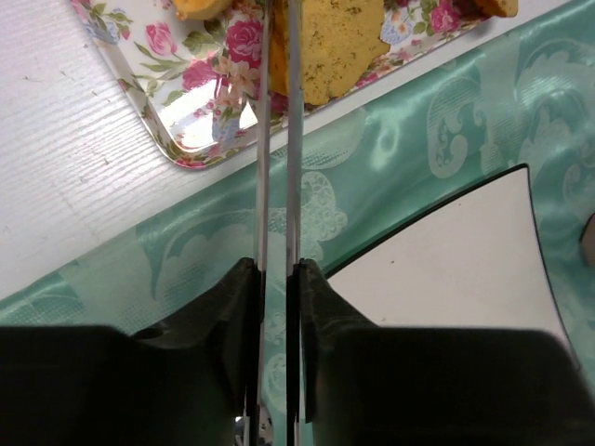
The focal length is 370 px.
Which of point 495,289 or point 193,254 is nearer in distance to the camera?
point 193,254

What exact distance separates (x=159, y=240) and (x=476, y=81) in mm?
267

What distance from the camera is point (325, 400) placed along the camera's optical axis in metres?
0.06

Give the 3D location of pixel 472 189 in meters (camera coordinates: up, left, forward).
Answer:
(0.030, -0.145, 0.289)

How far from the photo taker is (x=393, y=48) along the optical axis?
0.27 meters

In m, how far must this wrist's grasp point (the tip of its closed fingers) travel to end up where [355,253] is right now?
0.13

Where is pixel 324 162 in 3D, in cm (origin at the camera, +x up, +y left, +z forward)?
(4.5, -2.4, 25.7)

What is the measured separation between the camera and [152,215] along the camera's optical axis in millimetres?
231

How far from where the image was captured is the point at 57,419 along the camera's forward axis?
0.03 meters

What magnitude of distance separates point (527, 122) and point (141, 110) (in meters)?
0.31

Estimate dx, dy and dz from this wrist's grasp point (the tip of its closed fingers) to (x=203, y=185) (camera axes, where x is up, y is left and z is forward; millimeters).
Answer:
(44, 52, 90)

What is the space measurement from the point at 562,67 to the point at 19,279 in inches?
17.60

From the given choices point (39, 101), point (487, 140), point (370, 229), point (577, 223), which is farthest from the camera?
point (577, 223)

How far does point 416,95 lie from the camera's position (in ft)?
0.90

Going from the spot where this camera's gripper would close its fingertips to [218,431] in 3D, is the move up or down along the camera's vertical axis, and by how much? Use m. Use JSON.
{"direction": "down", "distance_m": 0.033}

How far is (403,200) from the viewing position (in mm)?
283

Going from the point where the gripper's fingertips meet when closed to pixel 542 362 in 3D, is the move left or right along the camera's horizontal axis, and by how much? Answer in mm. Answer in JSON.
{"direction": "right", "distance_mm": 28}

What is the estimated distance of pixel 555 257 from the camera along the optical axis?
1.138 ft

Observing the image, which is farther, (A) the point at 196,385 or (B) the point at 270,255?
(B) the point at 270,255

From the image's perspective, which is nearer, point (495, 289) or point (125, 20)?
point (125, 20)

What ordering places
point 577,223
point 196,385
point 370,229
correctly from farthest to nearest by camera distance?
point 577,223 > point 370,229 > point 196,385

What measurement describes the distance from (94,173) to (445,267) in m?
0.26

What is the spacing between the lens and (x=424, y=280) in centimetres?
29.0

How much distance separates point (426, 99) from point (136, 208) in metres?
0.22

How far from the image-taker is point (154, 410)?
0.06 metres

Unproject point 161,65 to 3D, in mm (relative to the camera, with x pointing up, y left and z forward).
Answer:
(98, 79, 221)

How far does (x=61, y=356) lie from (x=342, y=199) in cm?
24.0
